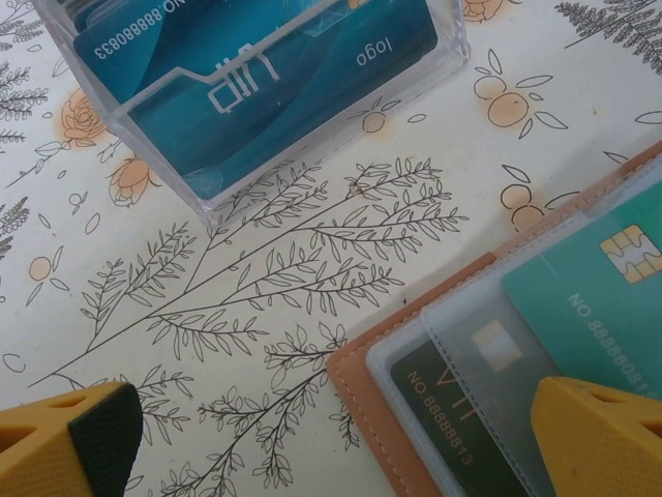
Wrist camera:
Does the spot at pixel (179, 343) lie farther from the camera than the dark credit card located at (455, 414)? yes
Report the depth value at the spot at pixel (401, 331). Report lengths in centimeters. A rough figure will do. around 11 centimeters
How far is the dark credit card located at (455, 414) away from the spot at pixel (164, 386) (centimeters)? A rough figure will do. around 9 centimeters
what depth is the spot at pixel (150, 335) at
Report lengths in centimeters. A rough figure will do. around 14 centimeters
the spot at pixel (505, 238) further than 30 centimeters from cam no
